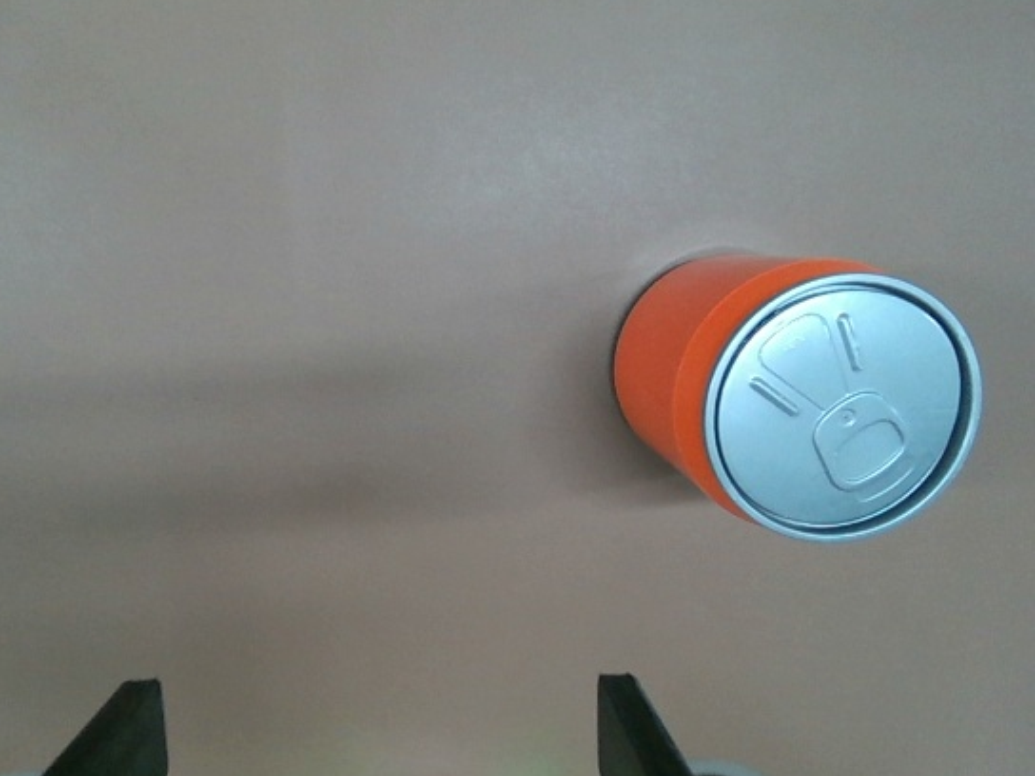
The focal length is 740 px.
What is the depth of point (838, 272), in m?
0.42
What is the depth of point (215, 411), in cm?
65.0
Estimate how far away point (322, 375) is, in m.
0.64
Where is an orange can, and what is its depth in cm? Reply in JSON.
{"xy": [803, 387], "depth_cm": 43.0}
